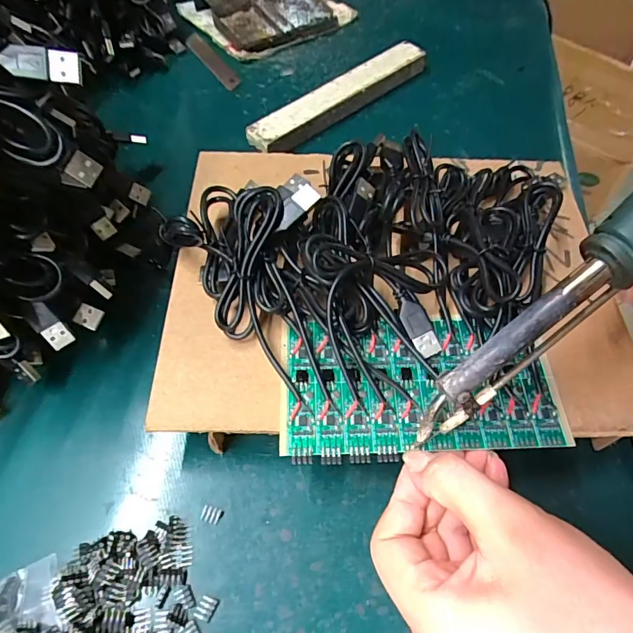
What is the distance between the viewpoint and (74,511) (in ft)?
0.727

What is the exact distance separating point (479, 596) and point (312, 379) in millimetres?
119

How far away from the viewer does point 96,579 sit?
19.3cm

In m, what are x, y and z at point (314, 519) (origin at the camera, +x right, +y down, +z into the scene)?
(-0.001, 0.105, 0.218)

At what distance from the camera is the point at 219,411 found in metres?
0.218

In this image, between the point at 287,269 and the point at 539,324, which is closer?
the point at 539,324

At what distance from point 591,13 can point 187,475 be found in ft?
4.927

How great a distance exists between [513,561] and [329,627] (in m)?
0.098

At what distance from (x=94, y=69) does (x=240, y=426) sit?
0.380 metres

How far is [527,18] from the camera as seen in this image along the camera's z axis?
1.735 feet

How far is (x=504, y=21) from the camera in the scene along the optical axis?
52.5 centimetres

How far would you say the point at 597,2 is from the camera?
119.5 cm

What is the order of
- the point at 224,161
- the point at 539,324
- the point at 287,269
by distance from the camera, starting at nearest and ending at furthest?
1. the point at 539,324
2. the point at 287,269
3. the point at 224,161

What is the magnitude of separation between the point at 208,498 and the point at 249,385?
0.063 meters

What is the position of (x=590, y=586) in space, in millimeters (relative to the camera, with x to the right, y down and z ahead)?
(90, 89, 133)

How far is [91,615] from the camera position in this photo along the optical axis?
0.185 meters

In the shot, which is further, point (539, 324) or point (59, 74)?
point (59, 74)

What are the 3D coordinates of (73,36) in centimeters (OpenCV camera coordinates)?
(-20.2, -23.0, 41.0)

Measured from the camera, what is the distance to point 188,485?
0.228 m

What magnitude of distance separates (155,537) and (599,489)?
234 mm

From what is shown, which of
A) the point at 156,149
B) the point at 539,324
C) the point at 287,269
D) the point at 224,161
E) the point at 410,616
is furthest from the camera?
the point at 156,149

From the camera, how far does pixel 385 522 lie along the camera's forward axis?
0.613ft

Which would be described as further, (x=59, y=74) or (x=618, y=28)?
(x=618, y=28)
